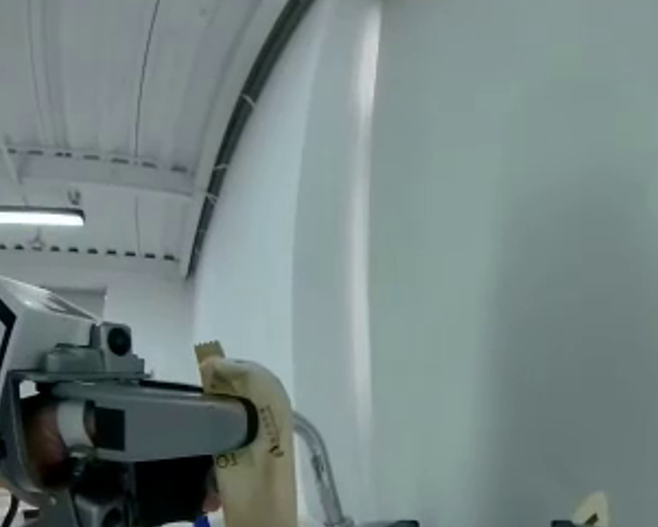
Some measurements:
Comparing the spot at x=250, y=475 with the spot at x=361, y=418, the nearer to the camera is the spot at x=250, y=475.
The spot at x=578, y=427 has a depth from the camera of 26.0 centimeters.
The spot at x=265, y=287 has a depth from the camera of 90.8 centimeters.
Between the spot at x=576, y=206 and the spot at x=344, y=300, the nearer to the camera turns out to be the spot at x=576, y=206.
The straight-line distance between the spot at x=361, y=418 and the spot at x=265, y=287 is 42.2 centimeters.
